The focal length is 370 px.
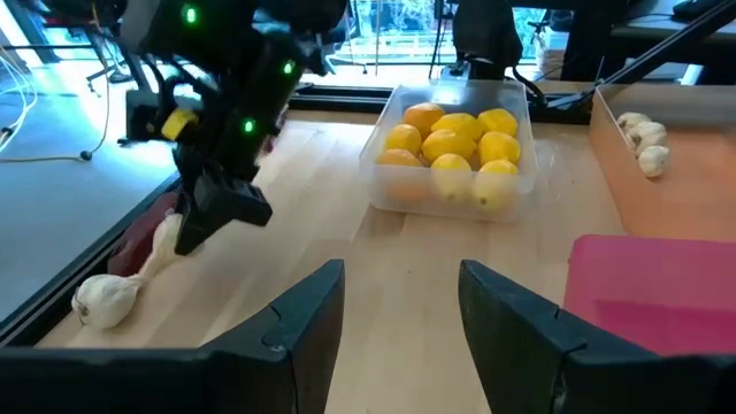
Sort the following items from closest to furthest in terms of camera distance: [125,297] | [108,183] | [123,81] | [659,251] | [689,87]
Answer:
[659,251], [125,297], [689,87], [108,183], [123,81]

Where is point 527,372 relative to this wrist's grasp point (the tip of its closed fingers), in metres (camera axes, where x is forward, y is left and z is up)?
(-0.041, -0.019, -0.011)

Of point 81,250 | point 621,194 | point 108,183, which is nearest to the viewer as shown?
point 621,194

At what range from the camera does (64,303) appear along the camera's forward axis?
1.156ft

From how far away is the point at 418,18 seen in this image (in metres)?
3.08

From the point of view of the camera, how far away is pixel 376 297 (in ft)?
1.13

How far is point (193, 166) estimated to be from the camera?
0.31m

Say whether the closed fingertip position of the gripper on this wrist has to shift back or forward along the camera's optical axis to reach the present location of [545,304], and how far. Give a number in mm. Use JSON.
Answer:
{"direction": "back", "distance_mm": 33}

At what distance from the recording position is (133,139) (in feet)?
0.91

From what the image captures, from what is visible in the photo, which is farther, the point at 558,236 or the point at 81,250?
the point at 81,250

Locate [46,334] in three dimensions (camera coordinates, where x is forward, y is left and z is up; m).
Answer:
(0.337, 0.297, -0.113)

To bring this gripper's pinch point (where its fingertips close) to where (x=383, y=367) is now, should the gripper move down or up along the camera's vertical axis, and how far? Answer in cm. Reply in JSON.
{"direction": "down", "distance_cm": 10.4}

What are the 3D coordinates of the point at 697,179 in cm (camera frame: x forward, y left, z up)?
(44.2, -39.1, 3.7)

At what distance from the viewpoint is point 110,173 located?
229.1 cm

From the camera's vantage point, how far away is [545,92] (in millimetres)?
652

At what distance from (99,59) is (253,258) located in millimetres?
4217

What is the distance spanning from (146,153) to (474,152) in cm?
258.0

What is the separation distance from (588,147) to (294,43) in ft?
1.40

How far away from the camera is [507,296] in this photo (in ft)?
0.26

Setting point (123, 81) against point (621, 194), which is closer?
point (621, 194)

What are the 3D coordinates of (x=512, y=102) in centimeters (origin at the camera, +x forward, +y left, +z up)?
(54.2, -20.6, 15.7)

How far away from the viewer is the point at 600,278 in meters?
0.31

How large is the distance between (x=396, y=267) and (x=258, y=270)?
0.460ft

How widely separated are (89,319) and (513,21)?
602 millimetres

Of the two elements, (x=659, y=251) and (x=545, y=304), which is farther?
(x=659, y=251)

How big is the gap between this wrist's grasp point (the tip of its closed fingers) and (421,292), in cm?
24.4

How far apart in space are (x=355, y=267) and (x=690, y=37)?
51.7 cm
